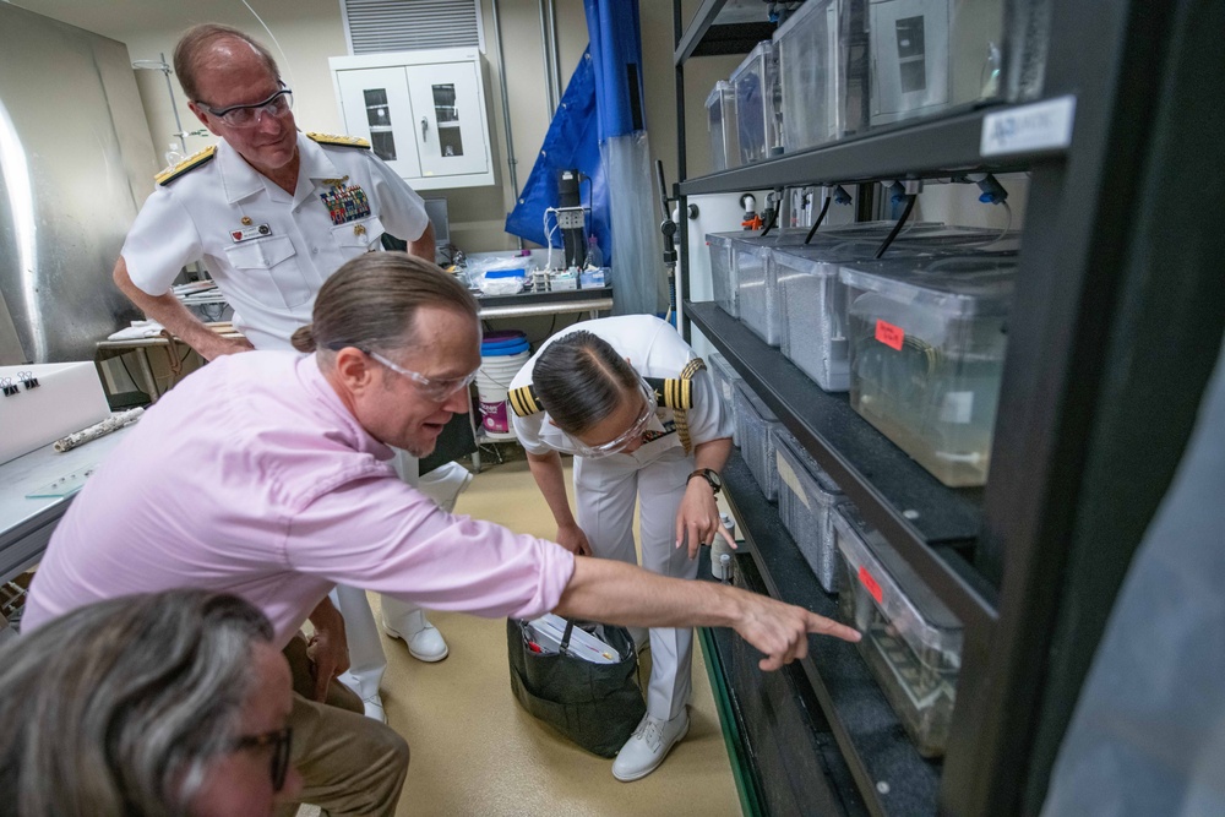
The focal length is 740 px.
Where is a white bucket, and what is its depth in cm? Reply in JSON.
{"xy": [496, 392], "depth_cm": 328.0}
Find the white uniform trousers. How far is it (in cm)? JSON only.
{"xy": [658, 548], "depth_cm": 193.3}
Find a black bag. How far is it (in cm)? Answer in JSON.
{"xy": [578, 688], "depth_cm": 182.0}
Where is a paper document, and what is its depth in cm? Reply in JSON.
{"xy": [577, 641], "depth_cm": 186.2}
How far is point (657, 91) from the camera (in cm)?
361.0
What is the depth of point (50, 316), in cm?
307.1
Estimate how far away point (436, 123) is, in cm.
341.1
